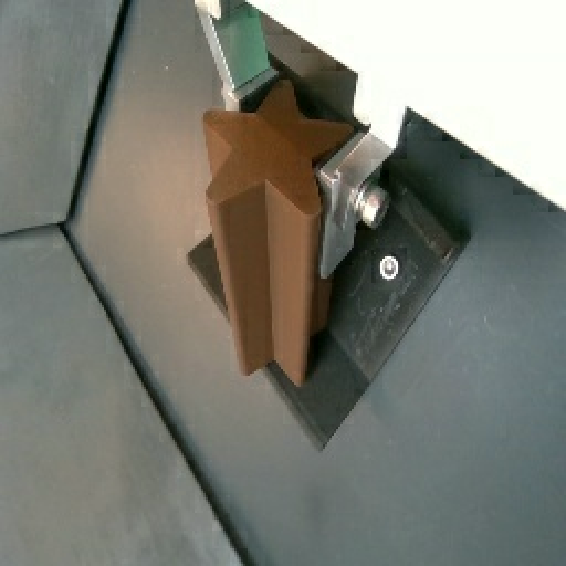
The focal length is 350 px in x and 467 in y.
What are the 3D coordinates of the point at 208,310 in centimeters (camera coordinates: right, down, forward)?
(-5.1, 1.6, 26.3)

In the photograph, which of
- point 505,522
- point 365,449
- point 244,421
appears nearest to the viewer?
point 505,522

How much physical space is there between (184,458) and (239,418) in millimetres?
62

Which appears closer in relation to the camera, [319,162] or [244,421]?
[319,162]

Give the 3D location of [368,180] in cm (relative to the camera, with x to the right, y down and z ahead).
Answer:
(2.9, -2.4, 10.9)

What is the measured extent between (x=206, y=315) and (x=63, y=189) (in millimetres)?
193

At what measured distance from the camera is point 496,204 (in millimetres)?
161

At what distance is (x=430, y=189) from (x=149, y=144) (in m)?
0.218

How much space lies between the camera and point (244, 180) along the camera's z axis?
11.3cm

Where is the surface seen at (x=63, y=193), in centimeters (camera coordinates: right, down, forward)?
(-21.1, -6.6, 33.8)

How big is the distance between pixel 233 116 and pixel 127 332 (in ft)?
0.784

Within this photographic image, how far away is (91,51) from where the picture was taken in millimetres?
288

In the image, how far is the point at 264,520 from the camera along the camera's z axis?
0.251 metres

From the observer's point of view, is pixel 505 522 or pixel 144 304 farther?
pixel 144 304

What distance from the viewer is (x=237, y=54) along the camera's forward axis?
13.2cm

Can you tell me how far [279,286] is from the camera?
0.452ft

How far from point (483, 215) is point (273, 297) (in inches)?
4.18

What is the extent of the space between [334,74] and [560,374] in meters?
0.159

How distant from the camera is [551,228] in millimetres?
151

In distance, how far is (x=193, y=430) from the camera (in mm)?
283

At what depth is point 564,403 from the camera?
0.503 feet

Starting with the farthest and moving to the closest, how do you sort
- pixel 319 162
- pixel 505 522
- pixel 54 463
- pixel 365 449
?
pixel 54 463, pixel 365 449, pixel 505 522, pixel 319 162

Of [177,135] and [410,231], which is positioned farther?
[177,135]
